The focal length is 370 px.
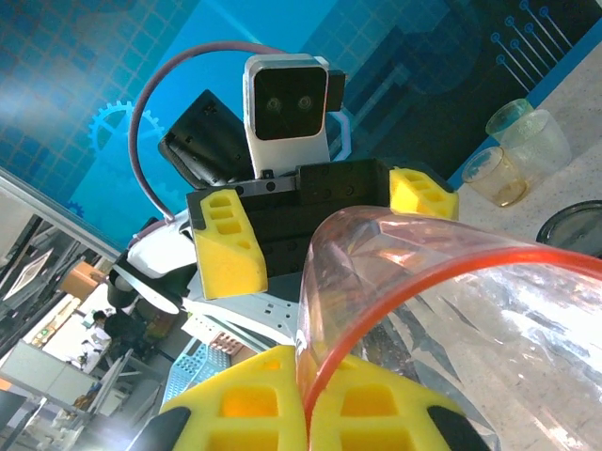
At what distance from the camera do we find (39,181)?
0.75m

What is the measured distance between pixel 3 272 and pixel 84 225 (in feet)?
15.88

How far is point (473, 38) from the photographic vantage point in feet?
2.34

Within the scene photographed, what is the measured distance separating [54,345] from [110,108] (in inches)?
189.35

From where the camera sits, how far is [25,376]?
3818mm

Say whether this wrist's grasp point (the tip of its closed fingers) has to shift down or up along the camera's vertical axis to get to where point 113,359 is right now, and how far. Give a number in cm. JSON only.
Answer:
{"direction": "down", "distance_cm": 149.3}

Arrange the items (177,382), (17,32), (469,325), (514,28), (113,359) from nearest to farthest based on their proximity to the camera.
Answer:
1. (469,325)
2. (17,32)
3. (514,28)
4. (177,382)
5. (113,359)

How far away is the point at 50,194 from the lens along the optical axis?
2.490 ft

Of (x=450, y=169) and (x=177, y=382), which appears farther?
(x=177, y=382)

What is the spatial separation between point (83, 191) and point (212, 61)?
378 millimetres

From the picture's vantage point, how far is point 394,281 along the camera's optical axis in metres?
0.07

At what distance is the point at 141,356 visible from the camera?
426.6 cm

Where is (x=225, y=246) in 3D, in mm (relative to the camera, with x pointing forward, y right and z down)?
(152, -32, 7)

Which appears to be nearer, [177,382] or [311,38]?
[311,38]

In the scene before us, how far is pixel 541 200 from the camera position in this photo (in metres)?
0.54

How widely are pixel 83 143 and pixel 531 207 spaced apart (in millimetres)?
813

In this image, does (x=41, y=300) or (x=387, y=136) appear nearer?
(x=387, y=136)

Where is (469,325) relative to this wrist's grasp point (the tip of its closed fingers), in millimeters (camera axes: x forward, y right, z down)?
(29, 54, -3)

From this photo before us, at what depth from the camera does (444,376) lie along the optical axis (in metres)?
0.12

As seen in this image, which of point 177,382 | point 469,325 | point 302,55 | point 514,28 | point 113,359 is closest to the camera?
point 469,325

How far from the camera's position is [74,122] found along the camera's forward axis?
714 millimetres

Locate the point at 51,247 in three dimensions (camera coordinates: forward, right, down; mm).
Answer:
(4811, -3314, 241)

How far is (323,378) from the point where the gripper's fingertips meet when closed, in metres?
0.03

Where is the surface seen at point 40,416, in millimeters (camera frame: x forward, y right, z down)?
(2765, -1983, 1423)

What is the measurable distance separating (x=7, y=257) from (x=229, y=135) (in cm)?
554.1

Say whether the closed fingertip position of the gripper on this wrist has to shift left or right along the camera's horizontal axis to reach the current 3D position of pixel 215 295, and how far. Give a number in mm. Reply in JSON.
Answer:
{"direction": "left", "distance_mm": 40}

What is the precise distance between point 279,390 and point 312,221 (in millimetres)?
168
